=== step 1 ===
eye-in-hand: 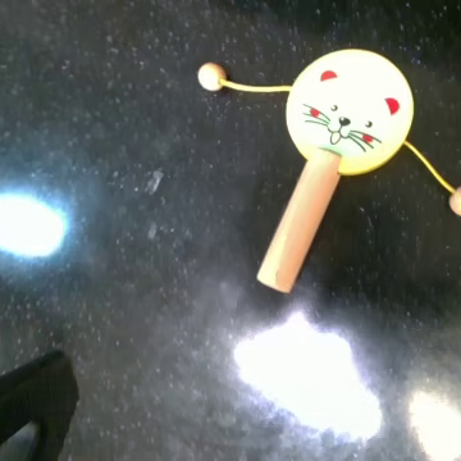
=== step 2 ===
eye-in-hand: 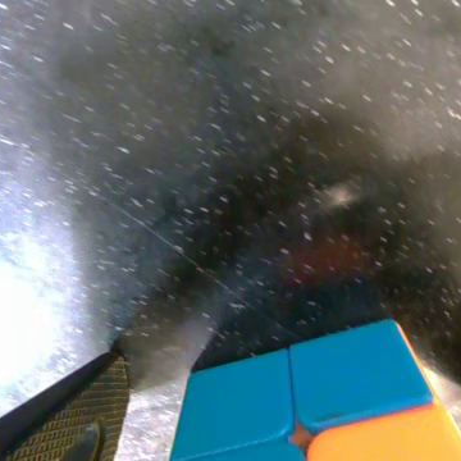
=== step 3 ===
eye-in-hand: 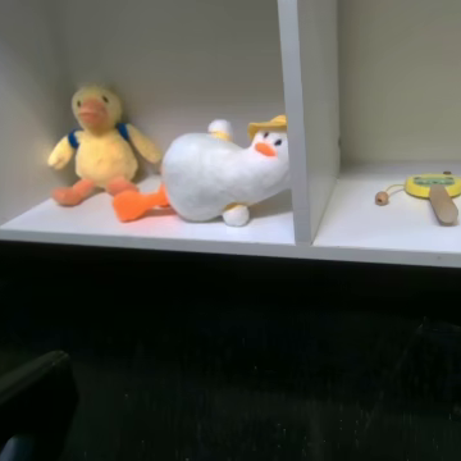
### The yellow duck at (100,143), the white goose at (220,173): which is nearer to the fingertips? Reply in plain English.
Between the yellow duck at (100,143) and the white goose at (220,173), the closer to the fingers is the white goose.

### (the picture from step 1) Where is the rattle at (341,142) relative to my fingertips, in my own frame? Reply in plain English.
Relative to the gripper's fingertips, the rattle at (341,142) is positioned 2.4 centimeters to the right, 2.8 centimeters up and 8.8 centimeters forward.

